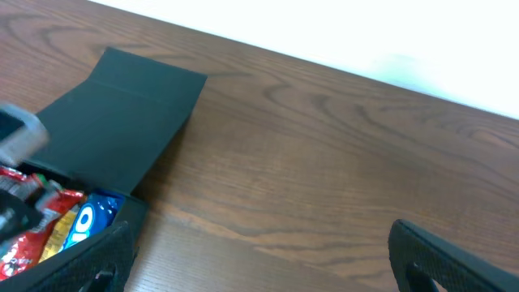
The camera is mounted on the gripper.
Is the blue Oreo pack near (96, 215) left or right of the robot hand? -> Left.
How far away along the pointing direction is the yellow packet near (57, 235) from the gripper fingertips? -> 190 millimetres.
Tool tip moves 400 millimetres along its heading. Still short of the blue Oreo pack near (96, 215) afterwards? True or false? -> False.
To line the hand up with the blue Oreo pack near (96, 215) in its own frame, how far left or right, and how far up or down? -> Left 197 millimetres, then down 139 millimetres.
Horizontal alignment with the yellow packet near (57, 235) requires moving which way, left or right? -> Left.
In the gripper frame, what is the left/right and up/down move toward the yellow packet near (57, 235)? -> Left 266 millimetres, then down 182 millimetres.
